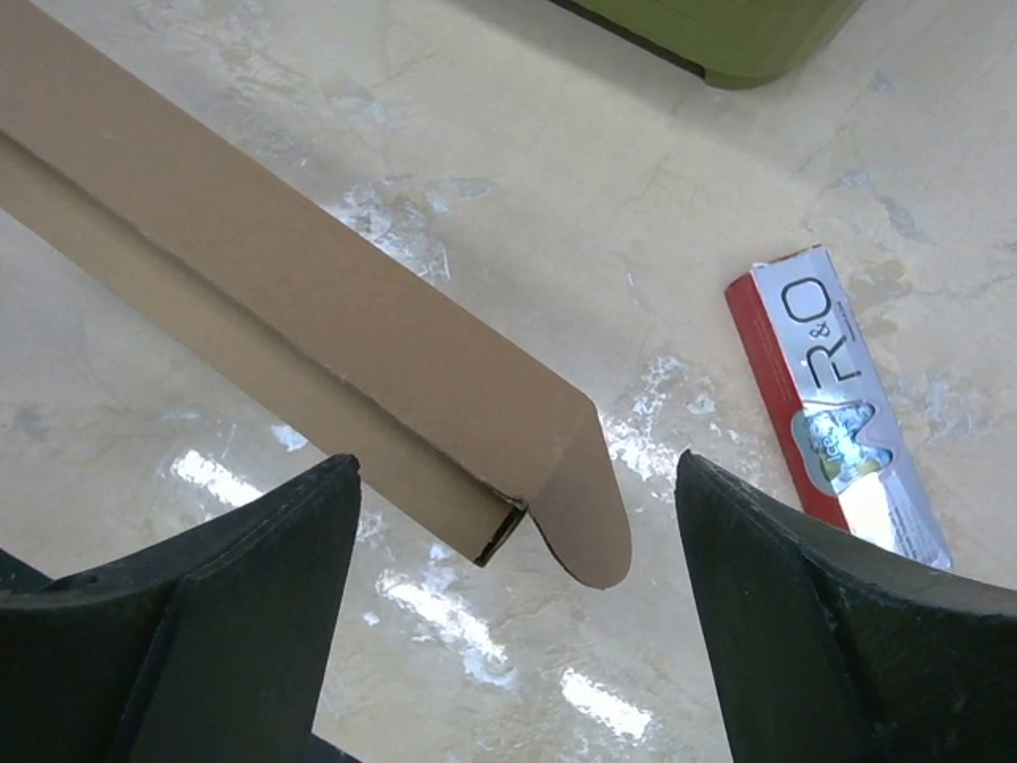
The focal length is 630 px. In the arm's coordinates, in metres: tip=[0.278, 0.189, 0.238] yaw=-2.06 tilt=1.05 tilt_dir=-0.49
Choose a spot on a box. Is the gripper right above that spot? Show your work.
Box: at (479, 441)
Where the gripper would land: (516, 471)
Gap right in the image ≈ -0.011 m
Gap up in the image ≈ 0.008 m
Image right, in the arm's axes = (cos(yaw), sin(yaw)) = (cos(-2.06), sin(-2.06)) = (-0.470, -0.883)
Image up, in the arm's axes = (-sin(yaw), cos(yaw)) = (0.883, -0.470)
Move = gap right × image right + gap up × image up = -0.011 × (-0.470, -0.883) + 0.008 × (0.883, -0.470) = (0.012, 0.006) m
Target = tip + move = (0.278, 0.189) + (0.012, 0.006) = (0.290, 0.195) m
Length of the move = √(0.012² + 0.006²) = 0.013 m
Lined up (within 0.02 m)? 0.013 < 0.02, so yes
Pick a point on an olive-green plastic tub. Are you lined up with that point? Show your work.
Olive-green plastic tub: at (742, 43)
Where the gripper would land: (516, 471)
Gap right in the image ≈ 0.124 m
Gap up in the image ≈ 0.243 m
Image right, in the arm's axes = (cos(yaw), sin(yaw)) = (cos(-2.06), sin(-2.06)) = (-0.470, -0.883)
Image up, in the arm's axes = (-sin(yaw), cos(yaw)) = (0.883, -0.470)
Move = gap right × image right + gap up × image up = 0.124 × (-0.470, -0.883) + 0.243 × (0.883, -0.470) = (0.156, -0.224) m
Target = tip + move = (0.278, 0.189) + (0.156, -0.224) = (0.434, -0.035) m
Length of the move = √(0.156² + (-0.224)²) = 0.273 m
Lined up (within 0.02 m)? 0.273 ≥ 0.02, so no
